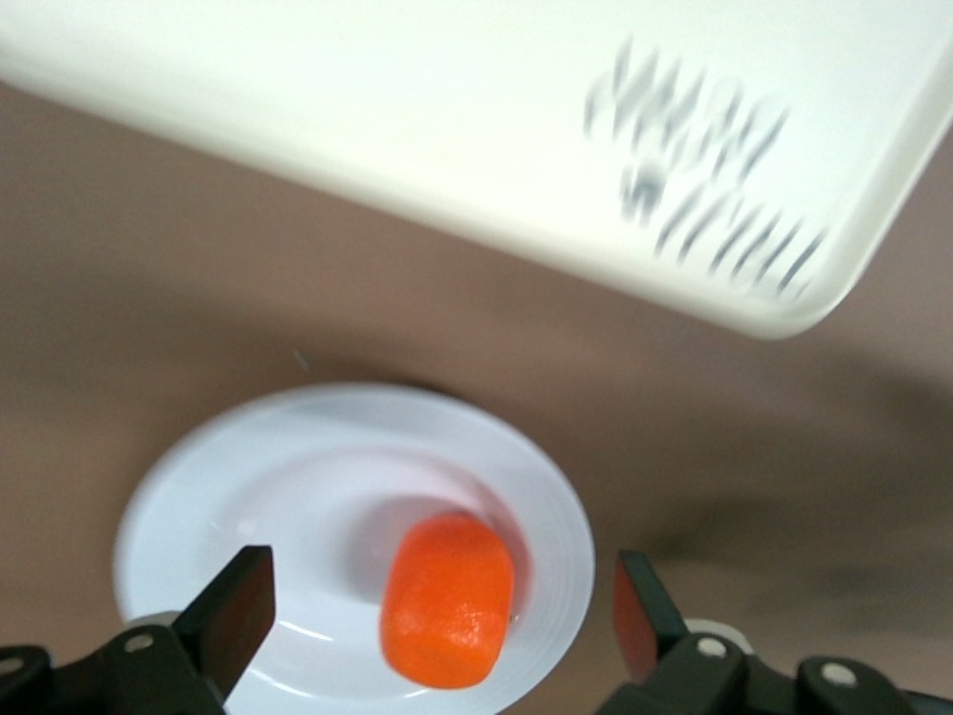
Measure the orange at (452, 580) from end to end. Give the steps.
Real size: about 7.4 cm
Opposite edges: (427, 686), (469, 515)
Size in the image = sqrt((469 - 427)^2 + (686 - 515)^2) = 176 px
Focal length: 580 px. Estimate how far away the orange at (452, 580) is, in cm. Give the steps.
Distance = focal length * real size / size in the image = 580 * 7.4 / 176 = 24.4 cm
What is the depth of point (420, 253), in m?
0.242
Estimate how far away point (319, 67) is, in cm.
21.0
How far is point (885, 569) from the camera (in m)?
0.332
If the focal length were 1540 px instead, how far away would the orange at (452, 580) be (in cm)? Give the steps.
Distance = focal length * real size / size in the image = 1540 * 7.4 / 176 = 64.8 cm
